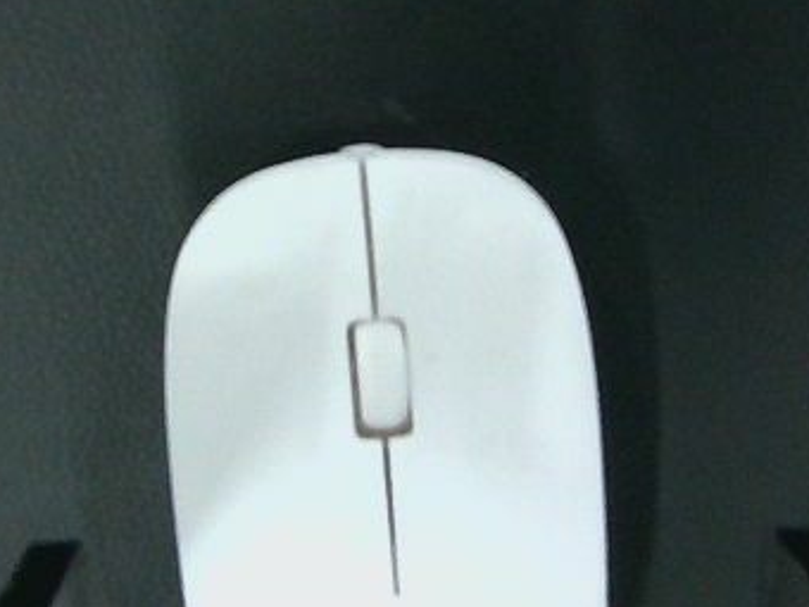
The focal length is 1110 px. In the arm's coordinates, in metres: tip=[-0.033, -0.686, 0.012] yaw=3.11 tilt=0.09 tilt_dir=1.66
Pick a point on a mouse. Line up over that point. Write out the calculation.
Mouse: at (381, 374)
Where the gripper would land: (417, 560)
Offset right in the image ~ -0.005 m
Offset up in the image ~ 0.035 m
Image right, in the arm's axes = (cos(yaw), sin(yaw)) = (cos(3.11), sin(3.11)) = (-1.000, 0.032)
Image up, in the arm's axes = (-sin(yaw), cos(yaw)) = (-0.032, -1.000)
Move = offset right * image right + offset up * image up = -0.005 * (-1.000, 0.032) + 0.035 * (-0.032, -1.000) = (0.004, -0.035) m
New position = tip + move = (-0.033, -0.686) + (0.004, -0.035) = (-0.029, -0.721) m
Length of the move = sqrt(0.004**2 + (-0.035)**2) = 0.035 m
Lined up before moving (within 0.02 m)? 0.035 >= 0.02, so no
